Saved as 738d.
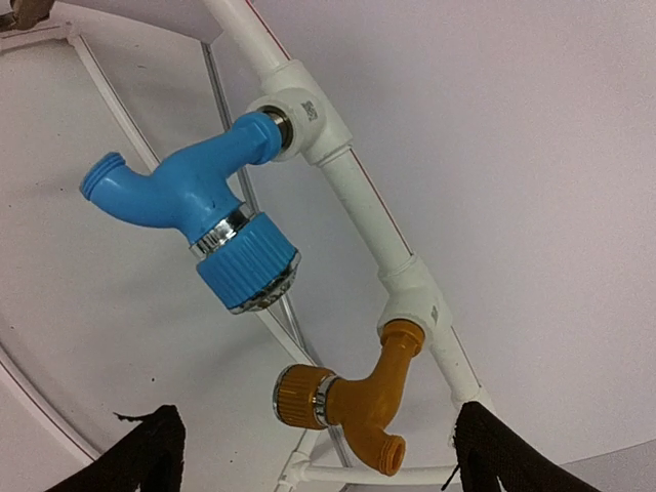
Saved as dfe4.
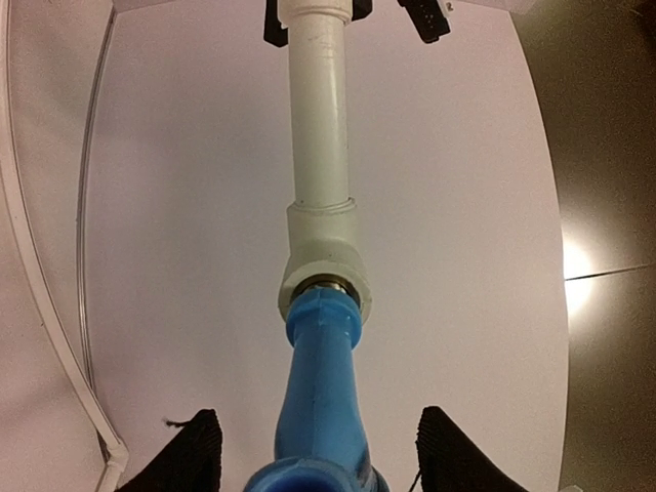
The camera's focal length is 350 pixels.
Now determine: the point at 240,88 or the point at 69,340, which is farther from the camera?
The point at 240,88

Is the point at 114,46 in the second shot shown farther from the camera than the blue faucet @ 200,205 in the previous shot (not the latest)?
Yes

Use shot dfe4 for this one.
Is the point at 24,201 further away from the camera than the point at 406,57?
No

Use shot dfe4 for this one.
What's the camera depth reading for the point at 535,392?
22.9 inches

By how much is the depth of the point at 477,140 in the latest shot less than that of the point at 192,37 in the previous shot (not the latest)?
5.6 inches

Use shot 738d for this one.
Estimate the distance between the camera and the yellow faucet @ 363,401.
6.8 inches

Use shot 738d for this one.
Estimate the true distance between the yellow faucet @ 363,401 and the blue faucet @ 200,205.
5.0 inches

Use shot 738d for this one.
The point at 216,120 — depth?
28.6 inches

